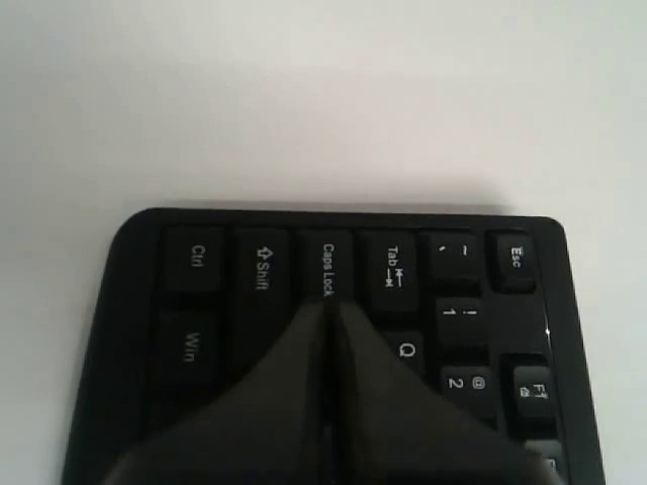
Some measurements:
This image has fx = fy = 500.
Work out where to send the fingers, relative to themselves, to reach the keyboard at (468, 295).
right: 0.041 m, up: 0.002 m and forward: 0.028 m

